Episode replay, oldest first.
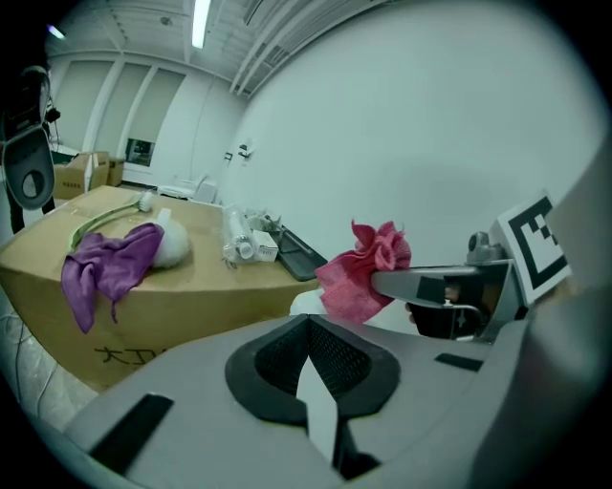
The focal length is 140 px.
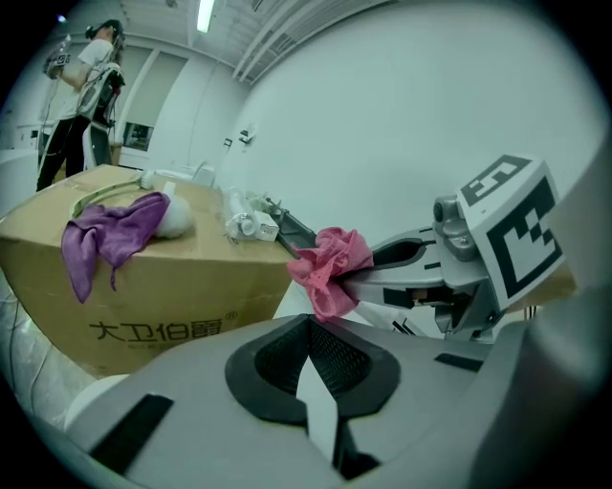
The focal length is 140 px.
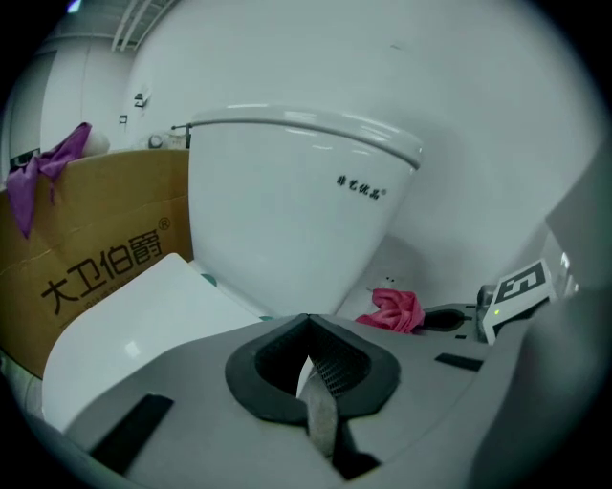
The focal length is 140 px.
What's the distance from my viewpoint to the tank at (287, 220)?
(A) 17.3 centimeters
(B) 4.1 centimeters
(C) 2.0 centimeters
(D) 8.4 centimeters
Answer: (A)
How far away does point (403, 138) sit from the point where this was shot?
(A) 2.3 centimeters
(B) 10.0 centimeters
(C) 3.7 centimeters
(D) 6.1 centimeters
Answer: (B)
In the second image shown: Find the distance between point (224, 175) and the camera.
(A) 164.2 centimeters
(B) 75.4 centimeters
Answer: (A)
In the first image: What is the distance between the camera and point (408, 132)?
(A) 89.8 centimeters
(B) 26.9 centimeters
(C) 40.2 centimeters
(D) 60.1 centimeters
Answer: (B)
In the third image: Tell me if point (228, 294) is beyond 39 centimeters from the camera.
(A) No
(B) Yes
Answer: (A)
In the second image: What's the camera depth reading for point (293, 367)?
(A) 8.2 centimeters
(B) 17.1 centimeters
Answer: (A)
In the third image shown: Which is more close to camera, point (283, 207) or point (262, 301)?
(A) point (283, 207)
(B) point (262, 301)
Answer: (A)
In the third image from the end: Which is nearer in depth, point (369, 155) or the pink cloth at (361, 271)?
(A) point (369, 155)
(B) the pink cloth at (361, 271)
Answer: (B)
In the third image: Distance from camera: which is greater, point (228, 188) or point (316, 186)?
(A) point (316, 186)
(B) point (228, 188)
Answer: (B)
